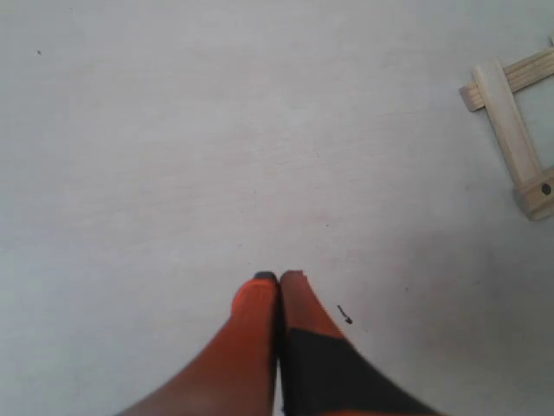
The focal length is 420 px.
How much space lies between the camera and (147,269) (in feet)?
0.759

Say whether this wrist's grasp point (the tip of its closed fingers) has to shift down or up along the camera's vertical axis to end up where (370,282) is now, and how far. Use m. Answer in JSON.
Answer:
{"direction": "down", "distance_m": 0.024}

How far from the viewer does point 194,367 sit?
0.236 ft

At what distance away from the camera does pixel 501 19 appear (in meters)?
0.315

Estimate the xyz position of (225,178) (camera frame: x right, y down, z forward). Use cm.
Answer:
(-3.0, -0.6, 25.0)

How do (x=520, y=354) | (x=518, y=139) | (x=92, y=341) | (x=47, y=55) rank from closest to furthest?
(x=92, y=341)
(x=47, y=55)
(x=520, y=354)
(x=518, y=139)

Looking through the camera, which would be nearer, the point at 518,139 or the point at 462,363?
the point at 462,363

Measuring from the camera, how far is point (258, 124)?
0.261 meters

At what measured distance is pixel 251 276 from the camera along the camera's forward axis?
0.793ft

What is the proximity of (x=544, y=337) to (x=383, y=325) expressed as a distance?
108 mm

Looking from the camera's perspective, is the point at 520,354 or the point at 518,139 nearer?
the point at 520,354

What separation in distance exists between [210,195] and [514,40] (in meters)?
0.248

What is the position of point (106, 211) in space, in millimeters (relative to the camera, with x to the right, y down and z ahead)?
(-92, 13, 233)

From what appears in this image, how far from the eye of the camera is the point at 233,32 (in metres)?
0.270

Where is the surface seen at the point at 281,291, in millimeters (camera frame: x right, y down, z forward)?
(1, 24, 101)

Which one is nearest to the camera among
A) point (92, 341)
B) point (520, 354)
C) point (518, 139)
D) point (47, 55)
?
point (92, 341)

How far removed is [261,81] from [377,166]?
0.299 feet

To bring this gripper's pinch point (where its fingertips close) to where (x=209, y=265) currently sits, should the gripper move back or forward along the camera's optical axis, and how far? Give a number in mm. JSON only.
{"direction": "forward", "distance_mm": 119}

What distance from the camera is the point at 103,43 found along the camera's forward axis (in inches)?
9.91

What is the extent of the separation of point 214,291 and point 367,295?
0.295 feet

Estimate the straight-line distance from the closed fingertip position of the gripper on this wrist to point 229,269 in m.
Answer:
0.124

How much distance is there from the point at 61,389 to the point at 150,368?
0.042m

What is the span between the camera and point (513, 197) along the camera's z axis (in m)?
0.285

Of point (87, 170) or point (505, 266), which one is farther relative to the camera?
point (505, 266)

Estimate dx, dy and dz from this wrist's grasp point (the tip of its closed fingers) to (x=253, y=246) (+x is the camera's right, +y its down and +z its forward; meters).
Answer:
(-0.015, 0.001, 0.126)

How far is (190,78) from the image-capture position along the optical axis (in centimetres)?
25.8

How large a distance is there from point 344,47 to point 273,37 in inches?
1.89
